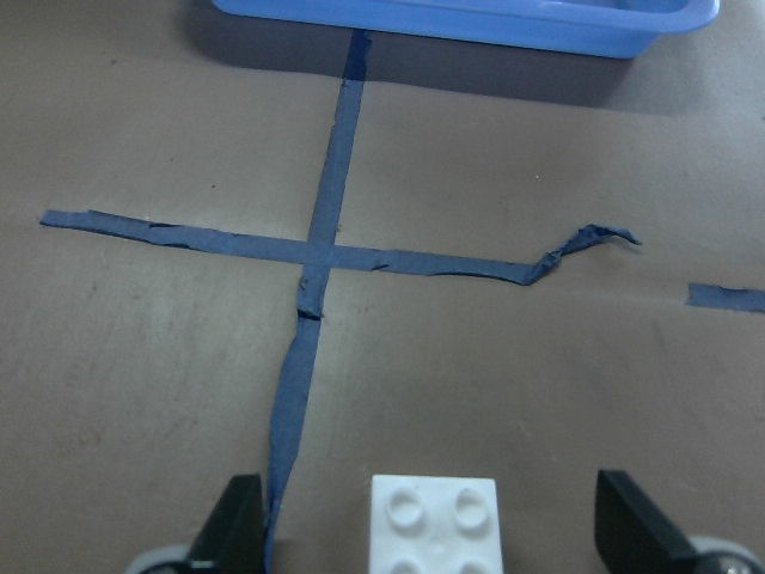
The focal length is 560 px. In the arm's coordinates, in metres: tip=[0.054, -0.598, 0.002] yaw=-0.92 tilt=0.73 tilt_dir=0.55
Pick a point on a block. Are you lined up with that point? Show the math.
Block: pixel (434, 525)
Spot straight below the gripper: (425, 487)
Offset right in the image ≈ -0.001 m
Offset up in the image ≈ -0.014 m
Image right, in the arm's axes = (cos(yaw), sin(yaw)) = (cos(-0.92), sin(-0.92)) = (0.606, -0.796)
Image up, in the arm's axes = (-sin(yaw), cos(yaw)) = (0.796, 0.606)
Move = offset right × image right + offset up × image up = -0.001 × (0.606, -0.796) + (-0.014) × (0.796, 0.606) = (-0.012, -0.008) m
New position = tip + move = (0.054, -0.598) + (-0.012, -0.008) = (0.042, -0.606) m
Length of the move = √((-0.012)² + (-0.008)²) = 0.014 m
Lined up (within 0.02 m)? 0.014 < 0.02, so yes
